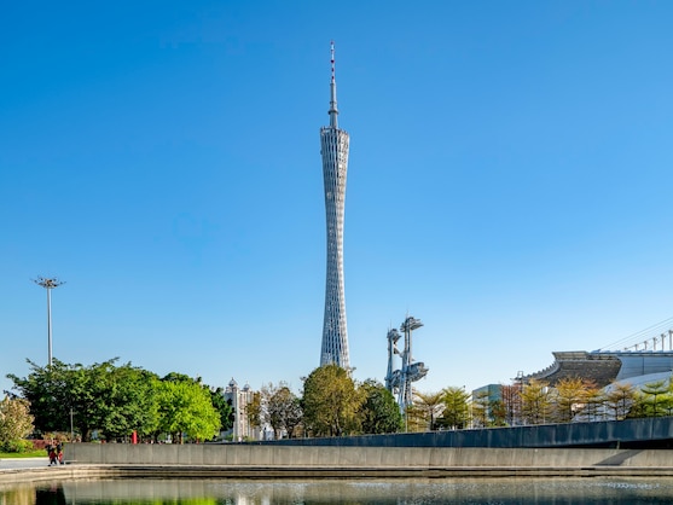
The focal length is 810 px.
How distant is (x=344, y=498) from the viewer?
22.4m

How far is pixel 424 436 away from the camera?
42.3 metres

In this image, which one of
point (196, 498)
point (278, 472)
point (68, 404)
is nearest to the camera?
point (196, 498)

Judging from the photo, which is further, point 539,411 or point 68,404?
point 539,411

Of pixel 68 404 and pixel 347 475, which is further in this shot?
pixel 68 404

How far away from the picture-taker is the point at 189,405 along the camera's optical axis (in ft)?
200

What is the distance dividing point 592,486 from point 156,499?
46.3 feet

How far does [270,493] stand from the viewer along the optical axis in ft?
77.4

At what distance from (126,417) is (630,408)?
127ft

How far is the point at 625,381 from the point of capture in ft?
255

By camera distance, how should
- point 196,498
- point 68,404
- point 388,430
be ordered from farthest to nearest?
point 388,430 → point 68,404 → point 196,498

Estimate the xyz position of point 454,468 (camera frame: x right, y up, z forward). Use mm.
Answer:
(4423, -8056, 30318)

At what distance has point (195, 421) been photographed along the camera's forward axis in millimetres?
61024

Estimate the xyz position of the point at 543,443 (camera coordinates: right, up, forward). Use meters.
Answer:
(10.14, -9.40, 39.82)

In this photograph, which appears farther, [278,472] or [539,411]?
[539,411]

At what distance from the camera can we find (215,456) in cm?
3073

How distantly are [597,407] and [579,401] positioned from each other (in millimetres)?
3517

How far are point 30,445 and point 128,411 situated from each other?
304 inches

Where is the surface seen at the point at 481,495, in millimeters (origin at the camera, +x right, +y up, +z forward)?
(4149, -6967, 23225)

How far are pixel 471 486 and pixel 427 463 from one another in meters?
4.76

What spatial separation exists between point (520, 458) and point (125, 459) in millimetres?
14998

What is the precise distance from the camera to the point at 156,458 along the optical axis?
3067 cm

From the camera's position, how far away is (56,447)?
32181 millimetres
